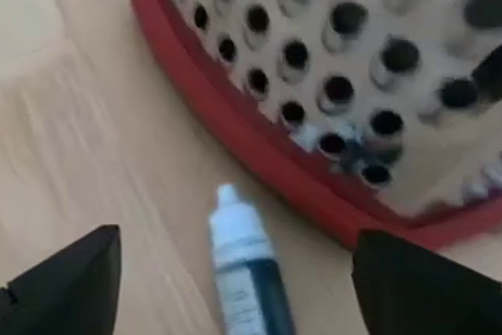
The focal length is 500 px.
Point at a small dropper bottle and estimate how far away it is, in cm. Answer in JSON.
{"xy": [261, 331], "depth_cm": 12.5}
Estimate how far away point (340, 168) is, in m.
0.128
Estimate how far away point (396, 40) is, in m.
0.092
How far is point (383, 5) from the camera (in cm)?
8.9
